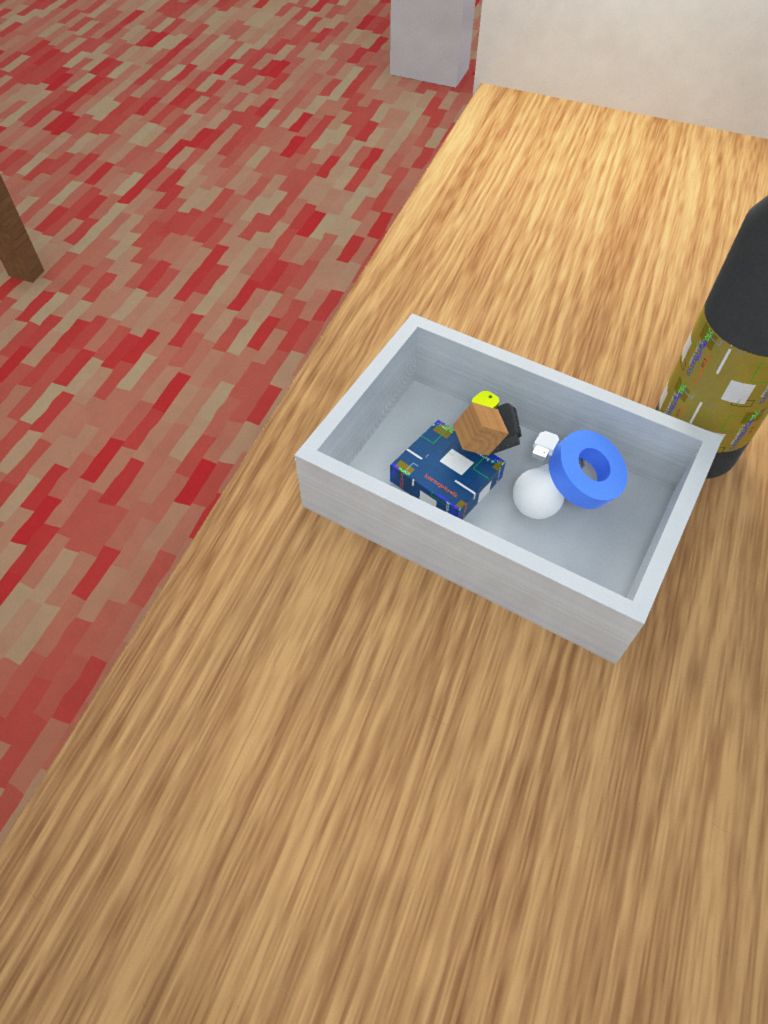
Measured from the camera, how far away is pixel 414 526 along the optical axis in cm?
58.5

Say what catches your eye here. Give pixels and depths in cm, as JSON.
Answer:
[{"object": "bulb", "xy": [538, 493], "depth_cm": 62.0}, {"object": "USB stick", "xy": [545, 445], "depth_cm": 62.3}]

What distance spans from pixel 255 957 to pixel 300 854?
0.066 meters

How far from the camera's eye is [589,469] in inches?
26.95

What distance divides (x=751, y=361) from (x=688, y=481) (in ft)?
0.336

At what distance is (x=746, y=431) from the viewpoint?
0.630 metres

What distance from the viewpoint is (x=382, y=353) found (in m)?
0.667

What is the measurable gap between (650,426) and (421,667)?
0.939 ft

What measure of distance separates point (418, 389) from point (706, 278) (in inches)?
15.10

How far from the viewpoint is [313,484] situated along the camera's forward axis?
621mm

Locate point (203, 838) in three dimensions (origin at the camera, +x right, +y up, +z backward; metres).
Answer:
(-0.126, -0.227, -0.507)

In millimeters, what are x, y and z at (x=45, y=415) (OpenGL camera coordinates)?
(-902, 257, -1941)

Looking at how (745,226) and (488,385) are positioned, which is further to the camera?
(488,385)

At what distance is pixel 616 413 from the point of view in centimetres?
63.9

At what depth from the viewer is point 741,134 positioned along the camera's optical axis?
1.018 metres

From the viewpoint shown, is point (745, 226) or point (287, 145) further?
point (287, 145)

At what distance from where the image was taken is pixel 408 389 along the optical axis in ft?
2.428

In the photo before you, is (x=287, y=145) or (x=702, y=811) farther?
(x=287, y=145)
